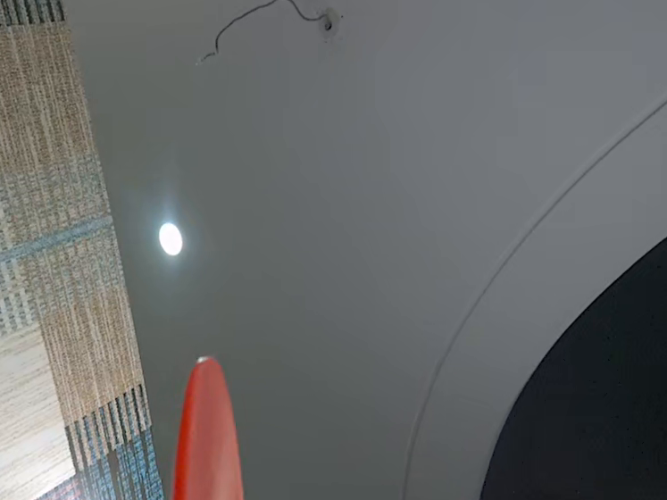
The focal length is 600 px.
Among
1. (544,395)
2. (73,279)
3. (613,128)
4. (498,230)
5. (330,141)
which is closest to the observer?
(73,279)

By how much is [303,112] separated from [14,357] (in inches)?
54.41

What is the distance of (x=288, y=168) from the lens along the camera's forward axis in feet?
6.46

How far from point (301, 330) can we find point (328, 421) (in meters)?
0.34

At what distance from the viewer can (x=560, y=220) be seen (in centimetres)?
162.7

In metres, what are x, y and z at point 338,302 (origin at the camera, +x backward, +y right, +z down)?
(-2.017, -0.003, 0.164)

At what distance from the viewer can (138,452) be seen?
0.78 metres

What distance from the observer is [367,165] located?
5.996 ft

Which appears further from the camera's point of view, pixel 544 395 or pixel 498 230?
pixel 544 395

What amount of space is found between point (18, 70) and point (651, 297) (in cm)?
184.3

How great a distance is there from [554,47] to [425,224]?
47.7cm

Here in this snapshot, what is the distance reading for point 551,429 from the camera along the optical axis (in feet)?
7.08

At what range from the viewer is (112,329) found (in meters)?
0.73

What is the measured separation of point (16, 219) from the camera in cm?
61.6

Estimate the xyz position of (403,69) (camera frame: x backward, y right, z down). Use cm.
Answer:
(-170.0, 14.6, -41.6)

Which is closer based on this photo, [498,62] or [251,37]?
[498,62]

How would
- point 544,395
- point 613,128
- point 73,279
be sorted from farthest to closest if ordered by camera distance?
point 544,395
point 613,128
point 73,279

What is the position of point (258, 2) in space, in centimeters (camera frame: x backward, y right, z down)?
(-185.4, -24.1, -66.2)

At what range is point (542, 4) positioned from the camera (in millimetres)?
1515

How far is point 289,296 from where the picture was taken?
212.4 cm

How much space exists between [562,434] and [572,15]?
4.039 feet

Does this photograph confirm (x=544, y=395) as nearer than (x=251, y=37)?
No

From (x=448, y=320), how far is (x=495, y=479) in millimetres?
574
